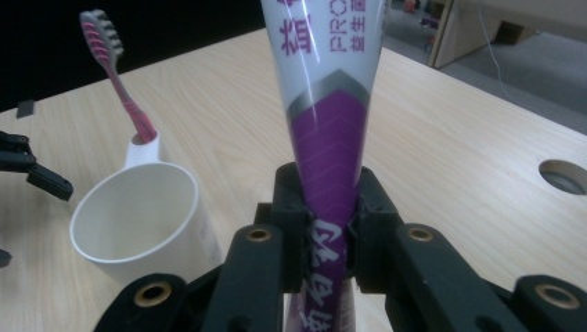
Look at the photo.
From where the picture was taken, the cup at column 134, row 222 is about 227 millimeters away.
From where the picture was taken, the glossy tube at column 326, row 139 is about 73 millimeters away.
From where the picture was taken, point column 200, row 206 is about 191 millimeters away.
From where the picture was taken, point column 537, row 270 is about 244 millimeters away.
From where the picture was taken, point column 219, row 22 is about 666 millimeters away.
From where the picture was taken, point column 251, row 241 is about 66 millimeters away.
